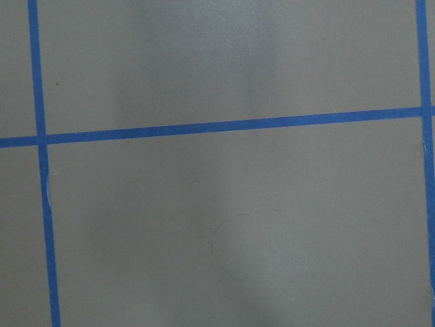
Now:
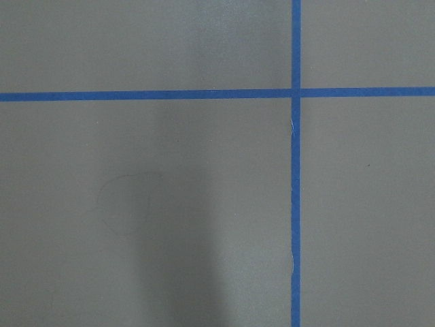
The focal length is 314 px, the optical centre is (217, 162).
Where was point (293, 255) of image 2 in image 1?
[433, 288]
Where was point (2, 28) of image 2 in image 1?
[87, 58]
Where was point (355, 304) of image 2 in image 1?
out of view
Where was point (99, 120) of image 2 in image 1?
[207, 155]
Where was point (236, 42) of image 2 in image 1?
[357, 58]
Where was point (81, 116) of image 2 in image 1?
[186, 152]
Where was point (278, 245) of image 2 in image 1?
[415, 278]
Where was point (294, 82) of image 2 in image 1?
[424, 99]
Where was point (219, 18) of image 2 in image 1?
[336, 32]
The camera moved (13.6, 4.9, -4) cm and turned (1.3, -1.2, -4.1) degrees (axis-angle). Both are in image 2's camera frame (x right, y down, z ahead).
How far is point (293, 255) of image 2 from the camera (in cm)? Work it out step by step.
Match in image 1: (433, 288)
Lens distortion: small
Without the rotation = (433, 288) rotated by (-1.3, 1.2, 4.1) degrees = (435, 314)
Shift in x = 435 - 293 = 142 px
Pixels from centre = 435 - 217 = 218 px
Depth = (focal length * move right - pixels from centre * move ahead) / shift = (314 * 13.6 - 218 * (-4)) / 142 = (4270.4 - (-872)) / 142 = 5142.4 / 142 = 36.2 cm
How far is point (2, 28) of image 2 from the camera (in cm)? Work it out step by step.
Match in image 1: (87, 58)
Lens distortion: small
Without the rotation = (87, 58) rotated by (-1.3, 1.2, 4.1) degrees = (103, 58)
Shift in x = 103 - 2 = 101 px
Pixels from centre = 103 - 217 = -114 px
Depth = (focal length * move right - pixels from centre * move ahead) / shift = (314 * 13.6 - (-114) * (-4)) / 101 = (4270.4 - 456) / 101 = 3814.4 / 101 = 37.8 cm
